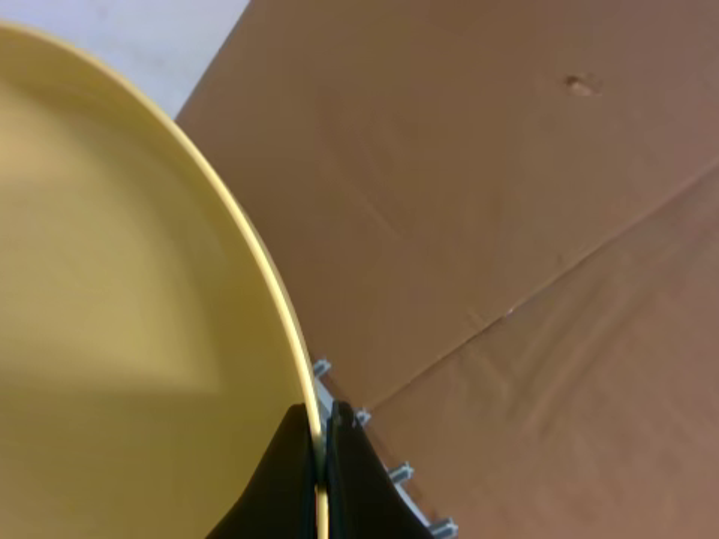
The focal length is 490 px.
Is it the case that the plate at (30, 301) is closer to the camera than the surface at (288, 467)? No
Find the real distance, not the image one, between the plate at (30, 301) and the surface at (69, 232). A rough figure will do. 0.02 meters
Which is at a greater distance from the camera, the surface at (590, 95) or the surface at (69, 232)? The surface at (590, 95)
